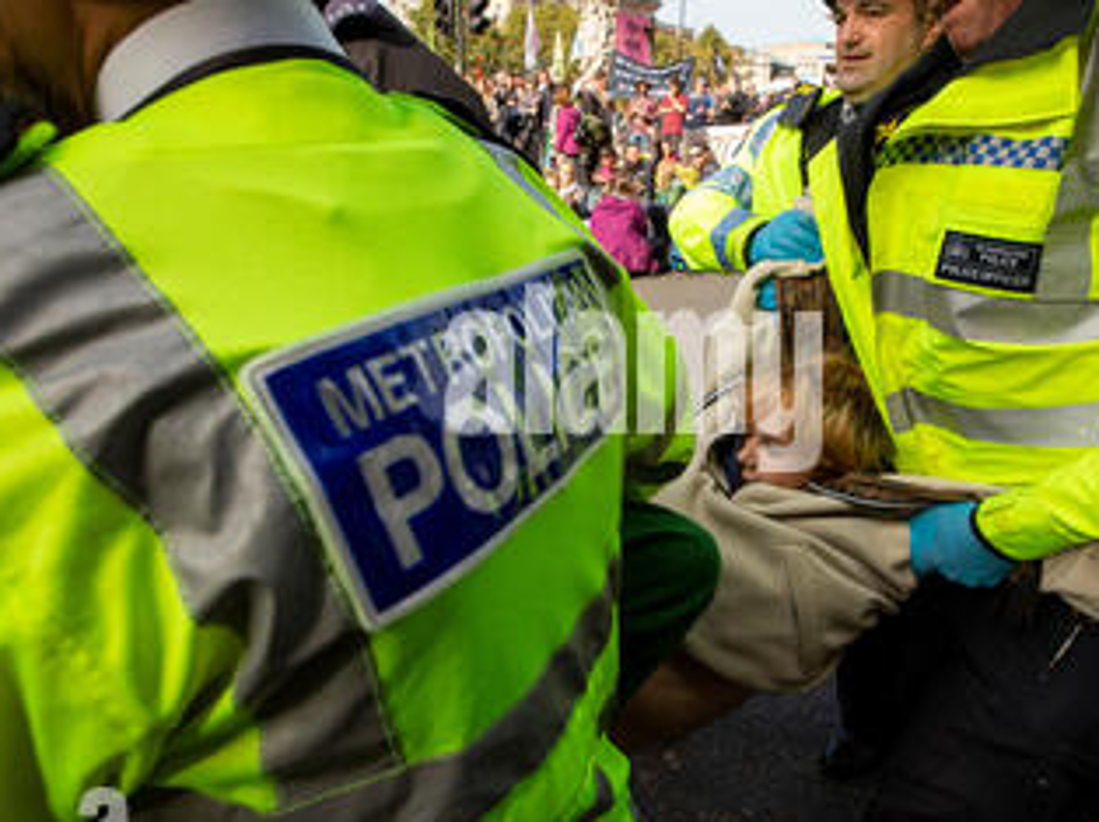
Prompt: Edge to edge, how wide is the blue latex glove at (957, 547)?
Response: The width of the blue latex glove at (957, 547) is 3.9 inches.

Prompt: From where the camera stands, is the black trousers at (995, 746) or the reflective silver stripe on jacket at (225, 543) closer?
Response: Out of the black trousers at (995, 746) and the reflective silver stripe on jacket at (225, 543), closest to the camera is the reflective silver stripe on jacket.

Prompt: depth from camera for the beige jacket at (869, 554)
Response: The estimated depth of the beige jacket at (869, 554) from the camera is 47.6 inches.

